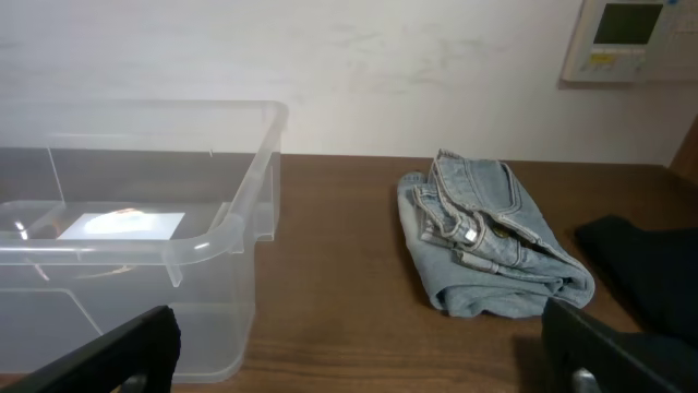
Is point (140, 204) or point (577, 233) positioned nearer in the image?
point (577, 233)

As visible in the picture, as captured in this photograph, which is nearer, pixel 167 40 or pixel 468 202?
pixel 468 202

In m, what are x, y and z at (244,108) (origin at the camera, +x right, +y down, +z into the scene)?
(-0.114, -0.098, 0.400)

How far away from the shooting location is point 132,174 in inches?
17.53

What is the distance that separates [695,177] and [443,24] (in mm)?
494

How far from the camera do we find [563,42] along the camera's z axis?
545 millimetres

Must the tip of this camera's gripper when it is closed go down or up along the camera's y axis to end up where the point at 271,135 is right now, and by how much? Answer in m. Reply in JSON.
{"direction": "up", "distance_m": 0.087}

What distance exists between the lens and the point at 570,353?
0.230 feet

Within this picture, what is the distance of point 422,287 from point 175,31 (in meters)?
0.517

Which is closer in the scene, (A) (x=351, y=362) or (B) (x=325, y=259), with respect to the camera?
(A) (x=351, y=362)

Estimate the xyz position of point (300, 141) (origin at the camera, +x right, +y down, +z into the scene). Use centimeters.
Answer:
(-8.0, -9.5, 62.7)

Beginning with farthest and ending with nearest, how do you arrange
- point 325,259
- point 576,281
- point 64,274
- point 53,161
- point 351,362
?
point 53,161, point 325,259, point 576,281, point 351,362, point 64,274

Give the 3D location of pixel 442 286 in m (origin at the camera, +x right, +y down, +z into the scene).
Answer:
(0.083, 0.079, 0.305)

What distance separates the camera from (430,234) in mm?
355

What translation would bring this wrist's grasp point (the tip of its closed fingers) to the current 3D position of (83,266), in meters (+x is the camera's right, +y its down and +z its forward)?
(-0.141, 0.004, 0.094)

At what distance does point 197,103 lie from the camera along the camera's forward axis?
1.310ft

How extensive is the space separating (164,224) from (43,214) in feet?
0.532

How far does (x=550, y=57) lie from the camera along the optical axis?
557mm

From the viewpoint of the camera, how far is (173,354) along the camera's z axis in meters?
0.094

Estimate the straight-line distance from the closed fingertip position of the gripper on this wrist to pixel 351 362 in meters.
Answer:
0.201

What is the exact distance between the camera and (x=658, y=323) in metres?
0.298

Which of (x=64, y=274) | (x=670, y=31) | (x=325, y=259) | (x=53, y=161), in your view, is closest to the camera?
(x=64, y=274)

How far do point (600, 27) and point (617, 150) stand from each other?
22.6 centimetres

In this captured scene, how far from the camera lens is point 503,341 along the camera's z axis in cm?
29.2

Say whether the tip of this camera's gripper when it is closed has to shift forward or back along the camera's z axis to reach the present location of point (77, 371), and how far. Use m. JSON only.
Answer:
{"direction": "back", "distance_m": 0.032}

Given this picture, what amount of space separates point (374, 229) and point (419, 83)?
28.1 centimetres

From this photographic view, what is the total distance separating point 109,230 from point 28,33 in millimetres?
385
